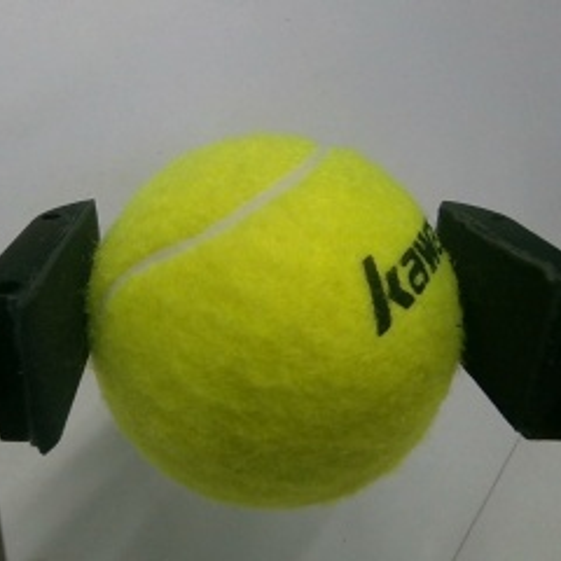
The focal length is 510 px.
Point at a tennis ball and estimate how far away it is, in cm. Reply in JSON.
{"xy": [276, 309], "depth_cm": 5.9}
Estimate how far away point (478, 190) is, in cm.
22.5
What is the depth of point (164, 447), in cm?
6.9
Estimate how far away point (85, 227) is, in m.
0.096
